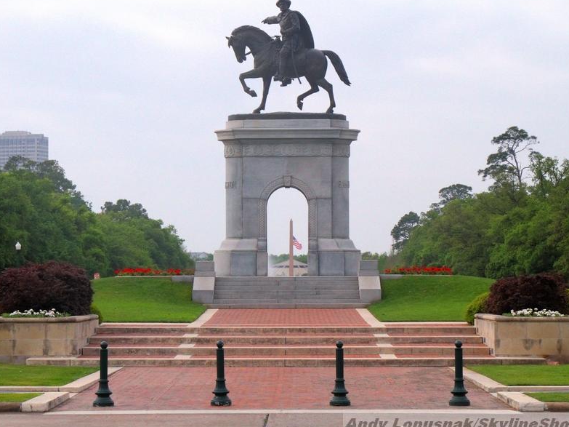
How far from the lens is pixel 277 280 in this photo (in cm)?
4270

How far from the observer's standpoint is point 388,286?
144 feet

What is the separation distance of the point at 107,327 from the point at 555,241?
164ft

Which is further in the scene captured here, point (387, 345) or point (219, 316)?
point (219, 316)

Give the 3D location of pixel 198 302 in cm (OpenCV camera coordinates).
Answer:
(-330, 338, 4173)

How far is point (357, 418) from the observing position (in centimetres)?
1768

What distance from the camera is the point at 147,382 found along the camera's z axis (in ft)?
75.3

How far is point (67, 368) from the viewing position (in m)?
25.3

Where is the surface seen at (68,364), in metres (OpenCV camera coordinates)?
(-5.09, 3.55, 25.83)

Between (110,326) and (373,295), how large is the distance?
47.3ft

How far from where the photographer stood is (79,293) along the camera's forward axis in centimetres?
2902

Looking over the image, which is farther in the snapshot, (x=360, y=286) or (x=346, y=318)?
(x=360, y=286)

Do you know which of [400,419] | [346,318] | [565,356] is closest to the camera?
[400,419]

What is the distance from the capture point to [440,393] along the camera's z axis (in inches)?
822

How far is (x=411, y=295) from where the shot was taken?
140 feet

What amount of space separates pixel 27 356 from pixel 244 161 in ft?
71.4

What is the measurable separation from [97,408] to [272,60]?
100.0ft

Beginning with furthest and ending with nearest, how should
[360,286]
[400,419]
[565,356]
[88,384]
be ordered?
1. [360,286]
2. [565,356]
3. [88,384]
4. [400,419]

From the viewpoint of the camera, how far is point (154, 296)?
4264cm

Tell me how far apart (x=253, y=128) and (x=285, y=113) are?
1.52 metres

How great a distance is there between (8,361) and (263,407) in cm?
972

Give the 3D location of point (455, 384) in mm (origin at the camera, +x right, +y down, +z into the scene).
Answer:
(2990, 2990, 19191)

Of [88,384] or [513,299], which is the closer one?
[88,384]
